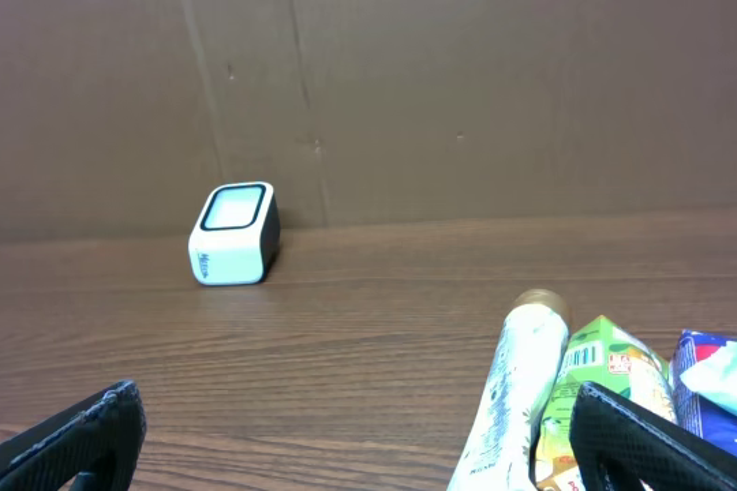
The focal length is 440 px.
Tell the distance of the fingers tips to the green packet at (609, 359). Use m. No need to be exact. 0.24
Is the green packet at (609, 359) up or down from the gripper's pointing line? down
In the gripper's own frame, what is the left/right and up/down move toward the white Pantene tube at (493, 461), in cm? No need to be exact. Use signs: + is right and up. (7, -13)
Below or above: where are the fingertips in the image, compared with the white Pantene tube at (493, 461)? above
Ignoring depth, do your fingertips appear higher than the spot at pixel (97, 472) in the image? yes
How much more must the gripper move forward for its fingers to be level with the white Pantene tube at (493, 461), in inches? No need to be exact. 4
